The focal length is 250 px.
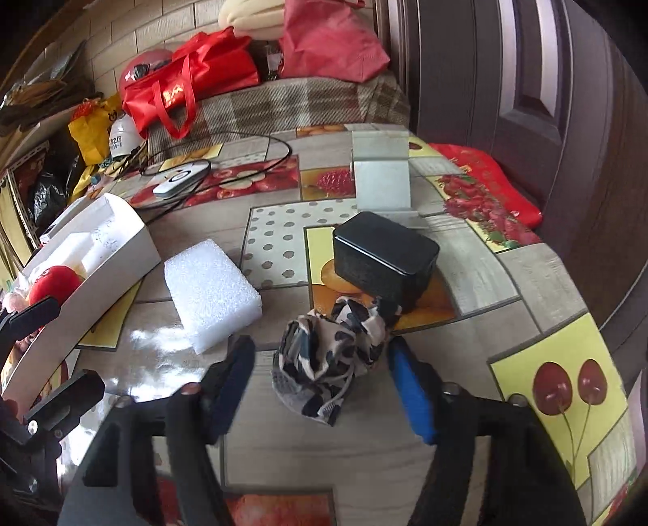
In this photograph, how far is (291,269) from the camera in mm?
191

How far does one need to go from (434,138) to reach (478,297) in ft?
1.938

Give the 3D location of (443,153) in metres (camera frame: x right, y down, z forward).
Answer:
(0.311, -0.309, 0.525)

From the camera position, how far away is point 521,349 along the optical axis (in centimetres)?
11.8

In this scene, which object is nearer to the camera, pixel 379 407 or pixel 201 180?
pixel 379 407

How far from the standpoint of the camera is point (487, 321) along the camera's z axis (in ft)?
0.457

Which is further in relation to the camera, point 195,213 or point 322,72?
point 322,72

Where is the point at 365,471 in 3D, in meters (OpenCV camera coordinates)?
(0.021, 0.093, 0.090)

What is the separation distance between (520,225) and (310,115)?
1.720 ft

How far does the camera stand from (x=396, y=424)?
0.106 metres

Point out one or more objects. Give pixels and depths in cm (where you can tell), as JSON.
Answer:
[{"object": "white foam block", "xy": [210, 284], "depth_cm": 15.6}, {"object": "black tin", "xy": [384, 254], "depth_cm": 14.2}, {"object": "red plush ball", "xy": [53, 284]}, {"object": "white box", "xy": [133, 247], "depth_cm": 17.3}, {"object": "crumpled patterned cloth", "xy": [332, 355], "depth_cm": 9.0}]

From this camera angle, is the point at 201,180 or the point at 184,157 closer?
the point at 201,180

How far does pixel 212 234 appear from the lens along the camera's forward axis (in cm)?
23.2

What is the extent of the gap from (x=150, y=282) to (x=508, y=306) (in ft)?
0.966

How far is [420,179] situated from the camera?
277mm

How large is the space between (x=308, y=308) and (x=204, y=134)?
0.624 m

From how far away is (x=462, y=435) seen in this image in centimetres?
5.0

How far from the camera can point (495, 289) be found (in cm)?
15.3
